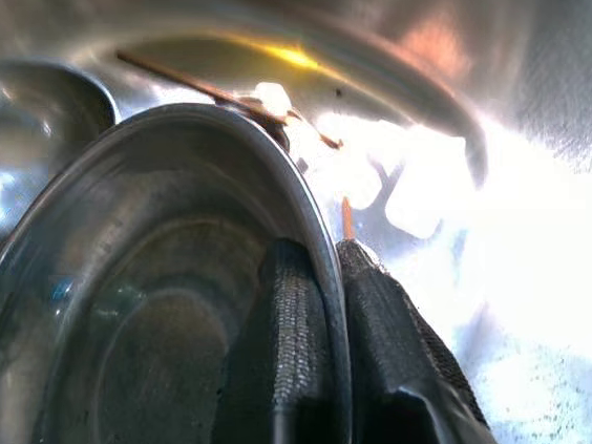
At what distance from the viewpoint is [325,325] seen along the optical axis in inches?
2.76

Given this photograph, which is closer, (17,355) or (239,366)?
(239,366)

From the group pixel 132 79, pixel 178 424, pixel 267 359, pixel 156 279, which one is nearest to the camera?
pixel 267 359

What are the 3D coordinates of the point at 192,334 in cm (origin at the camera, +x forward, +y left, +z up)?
(14.5, 3.5, -3.8)

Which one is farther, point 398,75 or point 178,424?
point 398,75

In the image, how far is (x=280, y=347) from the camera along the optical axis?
0.203ft

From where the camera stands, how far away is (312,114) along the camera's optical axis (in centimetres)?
40.0

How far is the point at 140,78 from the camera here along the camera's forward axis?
406 millimetres

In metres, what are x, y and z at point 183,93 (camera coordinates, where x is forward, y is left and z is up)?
(0.398, 0.106, 0.120)

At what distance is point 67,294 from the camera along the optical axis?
0.173 metres

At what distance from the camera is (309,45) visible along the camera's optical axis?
433mm

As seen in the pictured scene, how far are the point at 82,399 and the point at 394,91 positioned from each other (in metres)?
0.359

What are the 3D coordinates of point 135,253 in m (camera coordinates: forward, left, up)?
(0.171, 0.065, -0.013)

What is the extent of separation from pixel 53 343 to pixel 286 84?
0.322 m

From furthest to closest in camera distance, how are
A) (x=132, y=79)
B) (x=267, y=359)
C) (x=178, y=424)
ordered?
(x=132, y=79) > (x=178, y=424) > (x=267, y=359)

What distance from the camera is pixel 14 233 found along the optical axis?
0.162 metres

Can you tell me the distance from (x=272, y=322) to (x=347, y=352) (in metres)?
0.013

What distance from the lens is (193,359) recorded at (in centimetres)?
14.0

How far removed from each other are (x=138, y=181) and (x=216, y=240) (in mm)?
40

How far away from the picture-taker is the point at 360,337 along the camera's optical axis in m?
0.068

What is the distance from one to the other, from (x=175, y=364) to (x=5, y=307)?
0.078 m

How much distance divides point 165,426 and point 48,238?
0.288 feet

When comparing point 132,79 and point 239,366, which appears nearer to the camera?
point 239,366
